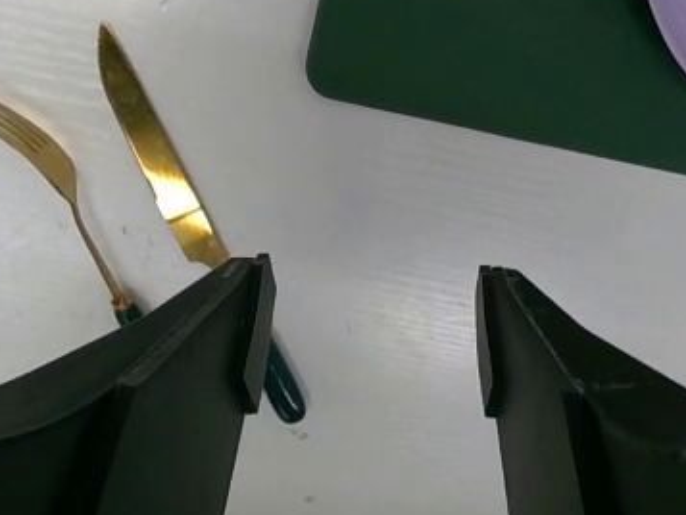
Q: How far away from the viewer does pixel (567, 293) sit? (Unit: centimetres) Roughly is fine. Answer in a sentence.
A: From the lens, pixel (567, 293) is about 37 cm away.
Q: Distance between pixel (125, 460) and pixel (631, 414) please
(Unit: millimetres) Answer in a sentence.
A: The segment joining pixel (125, 460) and pixel (631, 414) has a length of 54 mm.
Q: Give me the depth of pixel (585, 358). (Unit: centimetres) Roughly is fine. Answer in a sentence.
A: Relative to the camera, pixel (585, 358) sits at a depth of 9 cm.
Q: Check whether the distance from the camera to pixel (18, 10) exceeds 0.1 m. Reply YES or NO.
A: YES
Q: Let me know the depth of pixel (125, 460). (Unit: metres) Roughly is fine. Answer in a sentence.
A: Along the camera's viewing axis, pixel (125, 460) is 0.09 m out.
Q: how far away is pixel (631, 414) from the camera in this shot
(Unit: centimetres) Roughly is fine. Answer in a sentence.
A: Pixel (631, 414) lies at roughly 8 cm from the camera.
